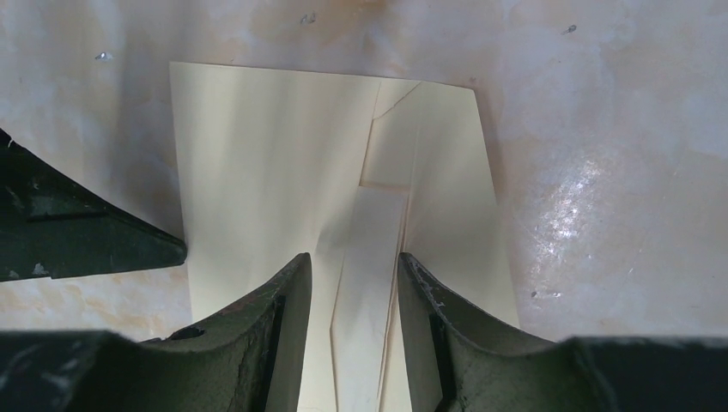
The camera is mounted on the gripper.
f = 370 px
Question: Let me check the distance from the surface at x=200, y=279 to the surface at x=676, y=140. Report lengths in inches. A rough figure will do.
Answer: roughly 8 inches

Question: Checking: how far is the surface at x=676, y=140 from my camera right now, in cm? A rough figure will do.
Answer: roughly 11 centimetres

